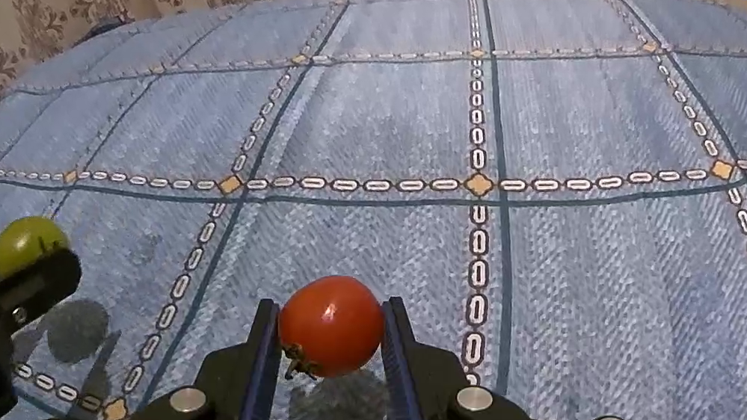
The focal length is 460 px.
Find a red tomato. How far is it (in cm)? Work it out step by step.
Pixel: (333, 323)
Edge pixels: (319, 279), (343, 374)
Apparent size = √((343 - 319)² + (374 - 279)²) = 98 px
Real size ≈ 2.5 cm
Distance from the camera = focal length · real size / apparent size = 460 · 2.5 / 98 = 11.7 cm
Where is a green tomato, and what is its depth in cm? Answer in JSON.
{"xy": [25, 239], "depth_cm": 15.0}
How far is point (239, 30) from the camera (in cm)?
40.2
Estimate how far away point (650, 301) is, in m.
0.140
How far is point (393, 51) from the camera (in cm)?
31.3
